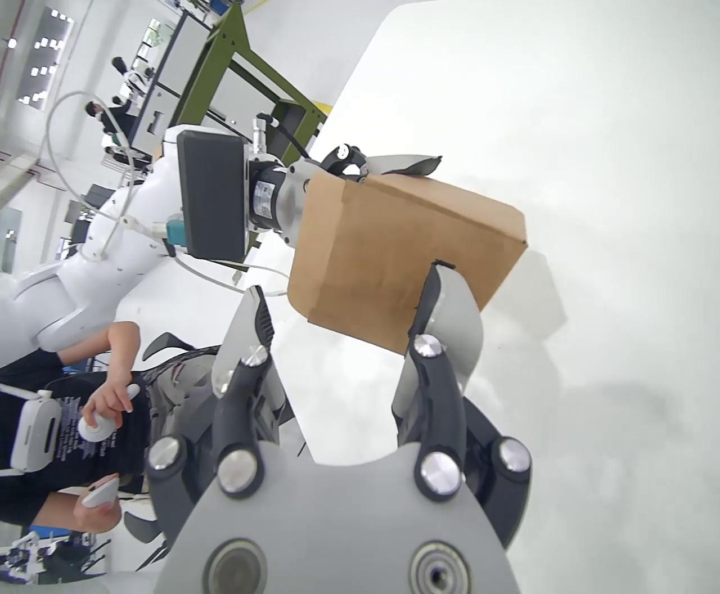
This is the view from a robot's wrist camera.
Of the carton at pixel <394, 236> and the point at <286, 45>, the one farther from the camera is the point at <286, 45>.
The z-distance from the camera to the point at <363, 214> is 0.12 m.
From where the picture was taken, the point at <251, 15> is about 3.71 m away.
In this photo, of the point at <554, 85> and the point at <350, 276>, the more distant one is the point at <554, 85>.
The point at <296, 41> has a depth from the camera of 2.30 m.
